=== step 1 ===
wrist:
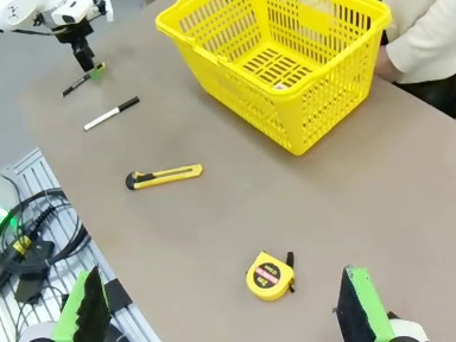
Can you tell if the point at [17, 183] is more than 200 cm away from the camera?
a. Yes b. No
b

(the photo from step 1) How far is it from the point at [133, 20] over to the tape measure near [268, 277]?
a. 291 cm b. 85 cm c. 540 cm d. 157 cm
b

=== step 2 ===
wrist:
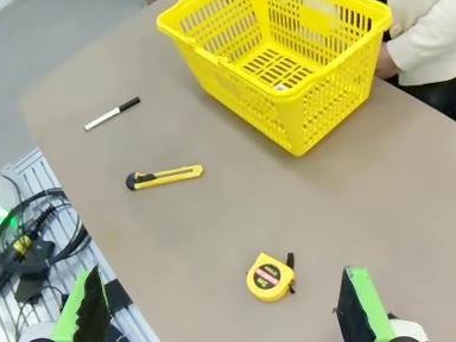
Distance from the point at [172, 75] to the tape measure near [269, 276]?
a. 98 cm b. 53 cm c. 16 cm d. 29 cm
b

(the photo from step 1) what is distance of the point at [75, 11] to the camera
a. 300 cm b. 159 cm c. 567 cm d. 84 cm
d

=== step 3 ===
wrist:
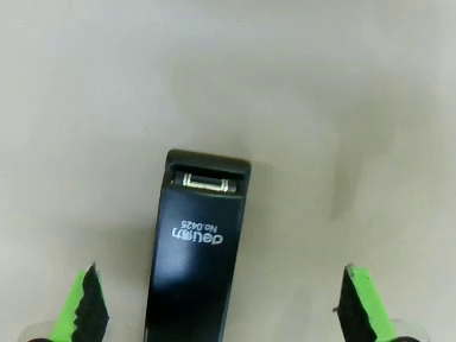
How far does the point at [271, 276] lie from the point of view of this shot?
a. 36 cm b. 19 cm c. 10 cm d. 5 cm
b

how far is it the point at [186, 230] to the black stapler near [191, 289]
2 cm

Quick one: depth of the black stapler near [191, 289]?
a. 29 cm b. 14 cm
b

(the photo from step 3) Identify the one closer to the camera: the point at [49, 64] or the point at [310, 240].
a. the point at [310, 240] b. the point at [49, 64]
b

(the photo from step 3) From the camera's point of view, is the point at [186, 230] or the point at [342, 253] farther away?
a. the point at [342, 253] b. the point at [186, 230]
a

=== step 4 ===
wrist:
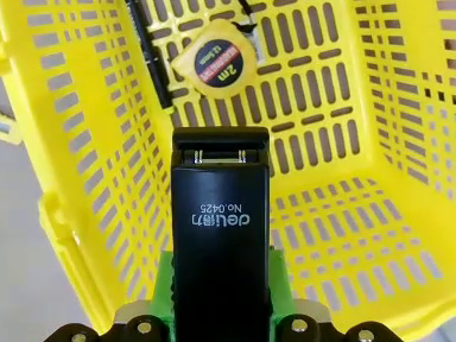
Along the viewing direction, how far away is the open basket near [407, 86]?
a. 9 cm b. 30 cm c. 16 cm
b

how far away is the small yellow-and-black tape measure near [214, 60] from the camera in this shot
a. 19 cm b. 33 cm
b

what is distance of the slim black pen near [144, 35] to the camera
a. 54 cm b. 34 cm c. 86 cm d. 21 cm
b

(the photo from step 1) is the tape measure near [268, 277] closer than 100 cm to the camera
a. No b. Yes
b

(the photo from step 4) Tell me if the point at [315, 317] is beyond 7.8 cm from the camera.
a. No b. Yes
b

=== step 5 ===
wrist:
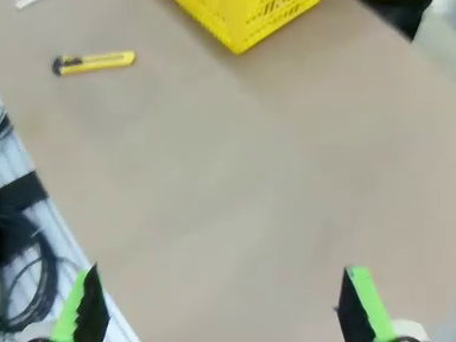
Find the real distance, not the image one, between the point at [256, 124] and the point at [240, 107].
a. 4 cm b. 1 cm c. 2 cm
a

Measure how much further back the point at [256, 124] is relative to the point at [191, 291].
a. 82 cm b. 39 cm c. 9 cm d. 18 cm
c

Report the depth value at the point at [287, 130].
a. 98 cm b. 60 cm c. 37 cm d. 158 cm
b

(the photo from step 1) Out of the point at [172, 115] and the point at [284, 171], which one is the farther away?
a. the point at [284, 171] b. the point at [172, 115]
b

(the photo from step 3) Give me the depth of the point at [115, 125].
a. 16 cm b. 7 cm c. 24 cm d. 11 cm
a

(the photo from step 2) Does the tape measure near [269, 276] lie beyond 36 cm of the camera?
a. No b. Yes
b

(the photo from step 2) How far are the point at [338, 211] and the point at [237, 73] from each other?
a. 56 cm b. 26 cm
b

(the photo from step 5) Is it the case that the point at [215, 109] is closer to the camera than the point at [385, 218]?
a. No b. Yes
a

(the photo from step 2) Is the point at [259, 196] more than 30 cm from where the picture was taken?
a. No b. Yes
b

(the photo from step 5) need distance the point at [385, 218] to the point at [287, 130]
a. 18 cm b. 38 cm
a

